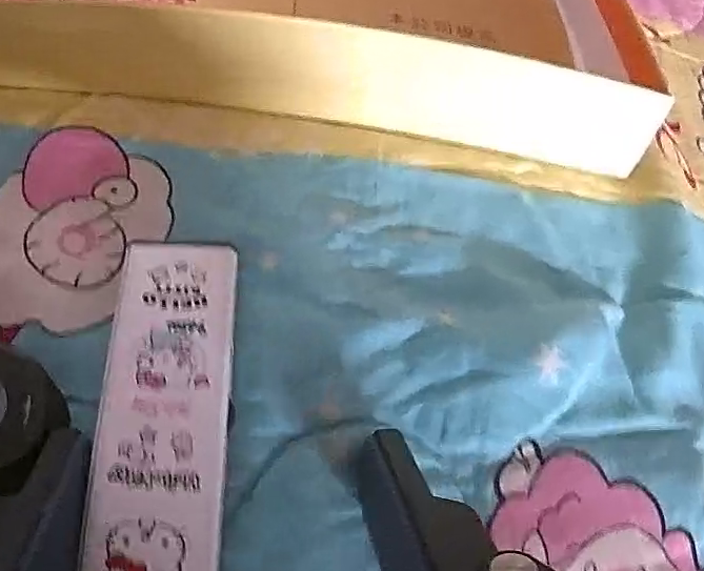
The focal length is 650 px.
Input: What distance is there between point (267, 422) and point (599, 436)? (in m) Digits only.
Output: 0.075
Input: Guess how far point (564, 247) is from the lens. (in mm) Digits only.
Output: 169
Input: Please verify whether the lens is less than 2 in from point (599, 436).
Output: nope
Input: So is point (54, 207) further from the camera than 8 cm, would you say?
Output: yep
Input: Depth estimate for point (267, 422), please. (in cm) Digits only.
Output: 12.9
